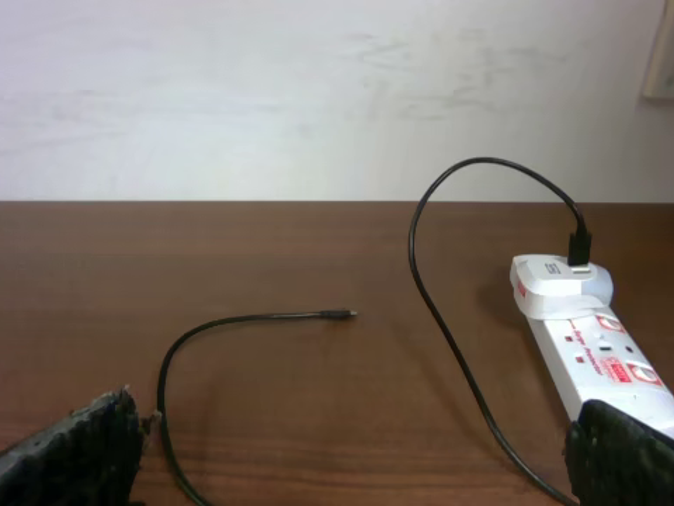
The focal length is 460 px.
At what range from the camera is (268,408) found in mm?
319

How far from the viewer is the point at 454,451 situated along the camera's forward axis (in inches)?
11.12

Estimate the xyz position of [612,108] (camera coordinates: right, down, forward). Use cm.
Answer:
(34.3, -17.9, 54.5)

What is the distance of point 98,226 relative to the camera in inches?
22.88

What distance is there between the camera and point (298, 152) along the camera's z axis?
0.599 m

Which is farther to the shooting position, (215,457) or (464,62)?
(464,62)

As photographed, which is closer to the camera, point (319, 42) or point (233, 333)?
point (233, 333)

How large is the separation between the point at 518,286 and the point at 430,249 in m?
0.152

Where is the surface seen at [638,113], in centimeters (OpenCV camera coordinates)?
(37.6, -17.4, 54.5)

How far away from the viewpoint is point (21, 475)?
0.215ft

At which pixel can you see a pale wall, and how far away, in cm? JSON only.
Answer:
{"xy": [266, 100], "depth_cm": 57.0}

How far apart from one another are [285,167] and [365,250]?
0.181 metres

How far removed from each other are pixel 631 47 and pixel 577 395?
44.3 cm

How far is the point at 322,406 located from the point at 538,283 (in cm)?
18.8

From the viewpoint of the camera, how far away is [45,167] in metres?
0.633

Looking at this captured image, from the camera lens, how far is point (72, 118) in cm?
59.6

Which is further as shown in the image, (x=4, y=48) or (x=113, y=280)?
(x=4, y=48)

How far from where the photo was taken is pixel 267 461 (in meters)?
0.283
